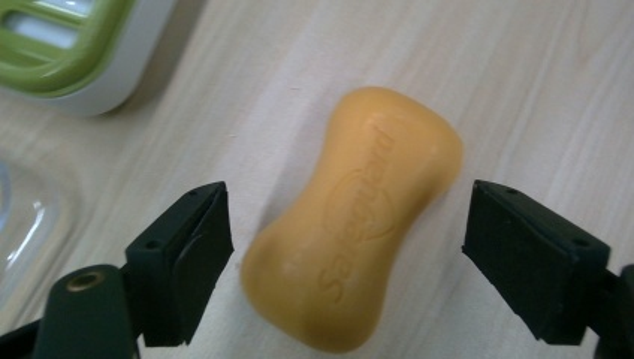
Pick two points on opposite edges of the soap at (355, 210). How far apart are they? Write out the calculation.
Actual span ~ 8.9 cm
Edges: (286, 333), (417, 103)
Span in pixels = sqrt((417 - 286)**2 + (333 - 103)**2) = 265 px
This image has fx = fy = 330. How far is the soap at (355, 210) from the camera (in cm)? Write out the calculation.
Distance from the camera = focal length * actual span / span in pixels = 330 * 8.9 / 265 = 11.1 cm
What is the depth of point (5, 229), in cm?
13.4
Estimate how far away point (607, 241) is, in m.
0.134
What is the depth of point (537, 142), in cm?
14.0
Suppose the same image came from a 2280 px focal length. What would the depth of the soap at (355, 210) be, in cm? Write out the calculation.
Distance from the camera = focal length * actual span / span in pixels = 2280 * 8.9 / 265 = 76.6 cm
